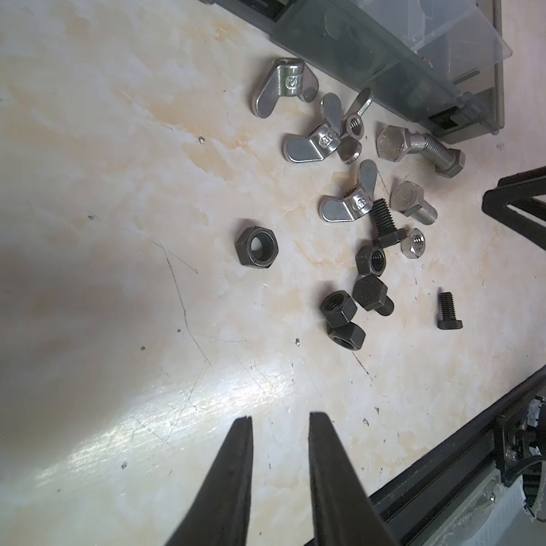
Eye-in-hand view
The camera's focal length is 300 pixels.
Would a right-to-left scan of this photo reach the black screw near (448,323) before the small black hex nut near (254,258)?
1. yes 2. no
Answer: 1
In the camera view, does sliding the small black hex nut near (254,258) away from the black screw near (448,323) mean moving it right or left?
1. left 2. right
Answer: 1
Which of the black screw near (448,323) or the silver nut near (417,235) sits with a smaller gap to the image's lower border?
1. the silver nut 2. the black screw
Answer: 2
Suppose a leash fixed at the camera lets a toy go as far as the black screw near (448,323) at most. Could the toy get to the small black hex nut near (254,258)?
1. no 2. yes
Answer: 2
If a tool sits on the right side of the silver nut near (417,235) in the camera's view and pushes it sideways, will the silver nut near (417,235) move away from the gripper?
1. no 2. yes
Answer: 1
